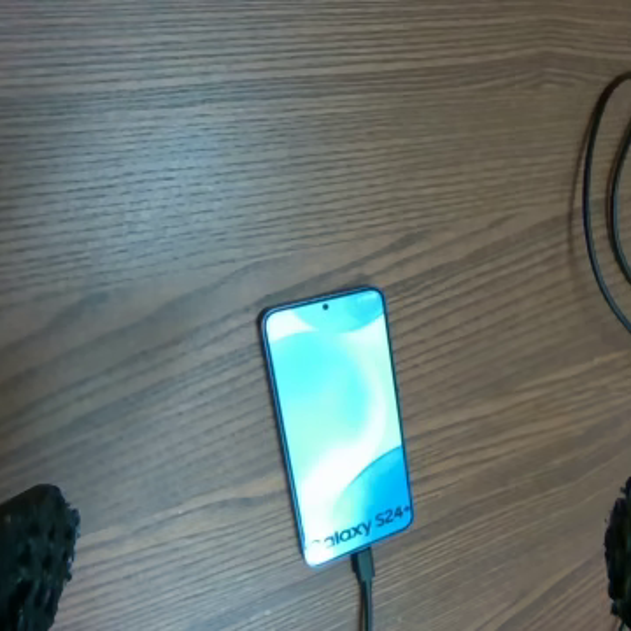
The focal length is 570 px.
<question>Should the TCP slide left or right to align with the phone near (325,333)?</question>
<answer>Left.</answer>
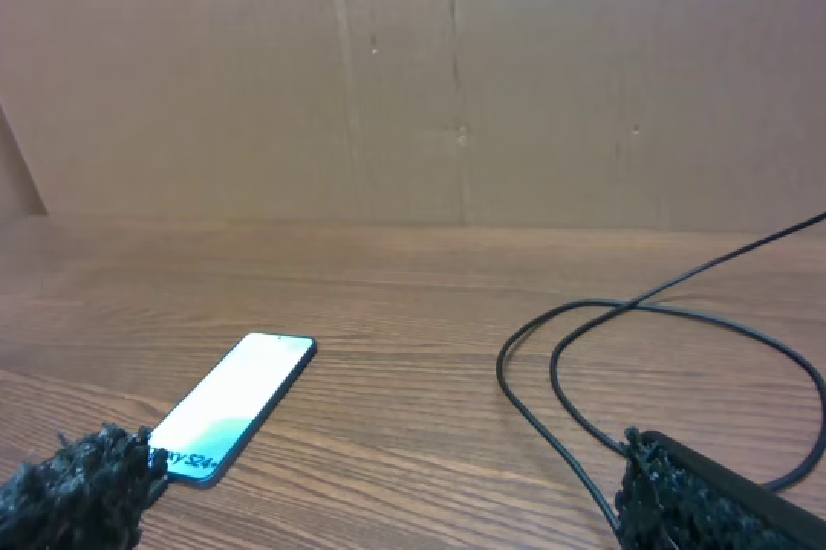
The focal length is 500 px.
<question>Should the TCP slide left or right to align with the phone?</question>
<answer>Left.</answer>
